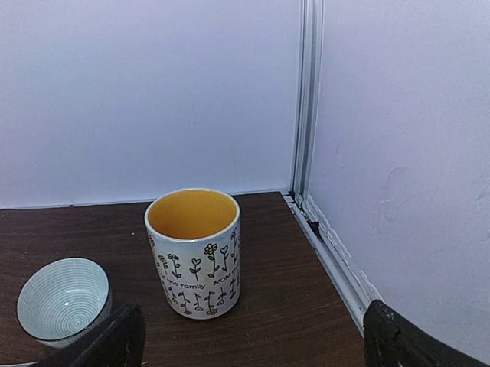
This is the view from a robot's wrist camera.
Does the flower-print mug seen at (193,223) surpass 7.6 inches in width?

No

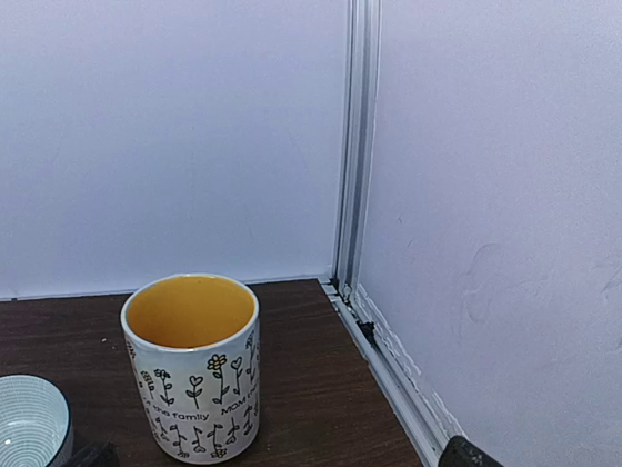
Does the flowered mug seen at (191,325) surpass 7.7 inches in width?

No

